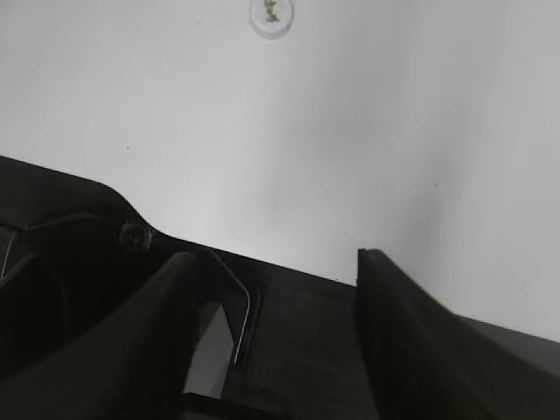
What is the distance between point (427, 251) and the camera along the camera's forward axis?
1.020 ft

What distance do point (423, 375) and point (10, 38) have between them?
14.06 inches

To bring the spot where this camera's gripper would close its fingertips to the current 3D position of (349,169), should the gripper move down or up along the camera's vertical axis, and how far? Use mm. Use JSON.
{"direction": "up", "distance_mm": 43}

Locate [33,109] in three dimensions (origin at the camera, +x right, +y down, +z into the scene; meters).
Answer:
(-0.182, -0.062, 0.317)

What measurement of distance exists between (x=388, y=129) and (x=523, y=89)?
0.316 ft

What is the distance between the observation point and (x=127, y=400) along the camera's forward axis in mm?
68

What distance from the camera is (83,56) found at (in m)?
0.31

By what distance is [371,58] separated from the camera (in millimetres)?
305

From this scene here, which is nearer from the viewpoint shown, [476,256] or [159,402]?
[159,402]

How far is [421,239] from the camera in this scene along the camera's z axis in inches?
12.23

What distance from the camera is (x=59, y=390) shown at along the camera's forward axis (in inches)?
2.43

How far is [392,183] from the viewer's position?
31.0cm

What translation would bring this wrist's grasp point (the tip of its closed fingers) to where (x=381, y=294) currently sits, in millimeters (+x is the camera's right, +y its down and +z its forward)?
(23, -3, -26)

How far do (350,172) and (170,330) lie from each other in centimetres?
23.3

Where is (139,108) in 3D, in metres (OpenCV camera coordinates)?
(-0.104, -0.063, 0.314)

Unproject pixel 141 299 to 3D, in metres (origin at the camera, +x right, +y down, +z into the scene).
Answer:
(-0.030, 0.022, 0.091)

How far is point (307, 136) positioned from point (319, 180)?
1.32 inches

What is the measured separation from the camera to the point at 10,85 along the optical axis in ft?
1.04

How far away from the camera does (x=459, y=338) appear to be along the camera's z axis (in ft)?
0.25

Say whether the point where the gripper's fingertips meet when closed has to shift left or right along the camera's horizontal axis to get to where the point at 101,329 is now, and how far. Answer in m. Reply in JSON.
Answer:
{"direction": "left", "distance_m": 0.033}

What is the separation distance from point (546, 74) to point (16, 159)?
38.6cm

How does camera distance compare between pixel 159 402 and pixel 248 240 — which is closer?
pixel 159 402

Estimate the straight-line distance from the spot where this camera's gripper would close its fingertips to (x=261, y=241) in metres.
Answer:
0.20

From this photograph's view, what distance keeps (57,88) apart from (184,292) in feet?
0.90

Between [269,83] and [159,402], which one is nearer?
[159,402]
